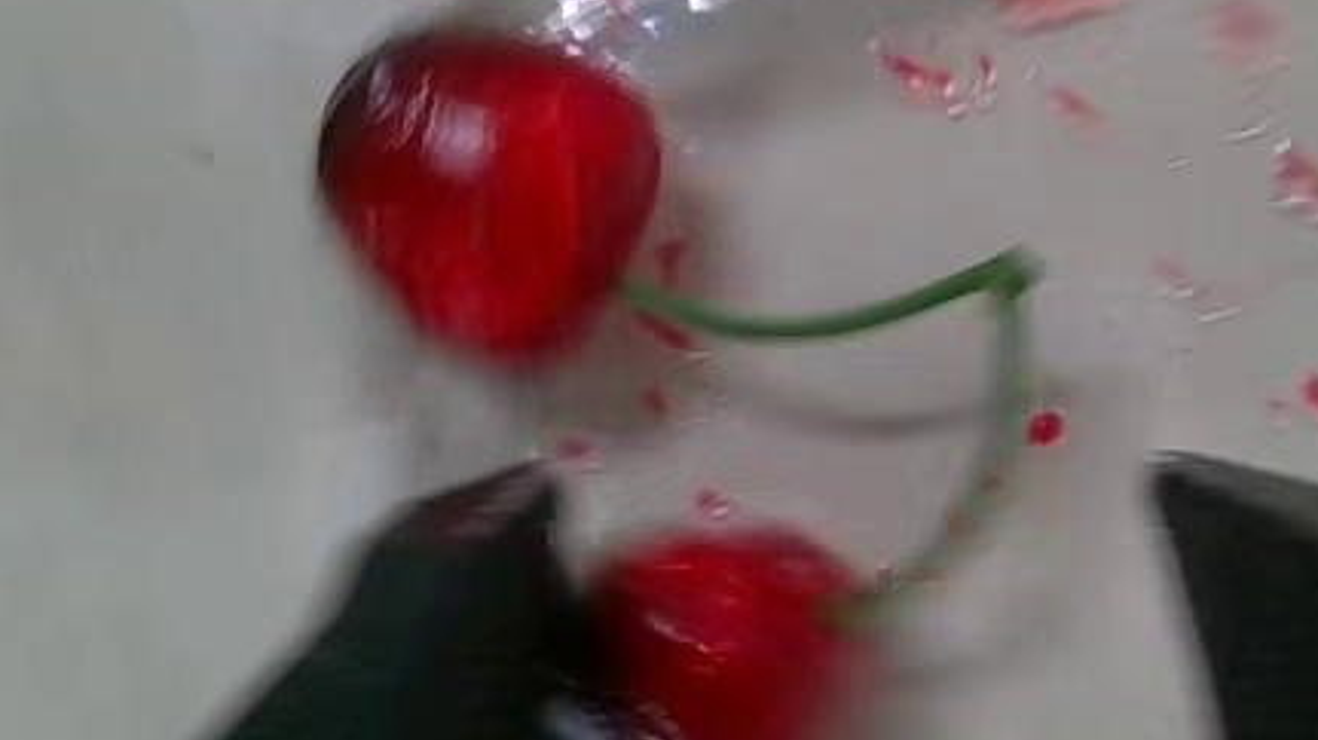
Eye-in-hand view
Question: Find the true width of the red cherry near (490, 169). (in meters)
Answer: Around 0.029 m

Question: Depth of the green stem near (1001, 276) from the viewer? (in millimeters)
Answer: Around 111 mm

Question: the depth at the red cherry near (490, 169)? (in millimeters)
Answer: Around 103 mm

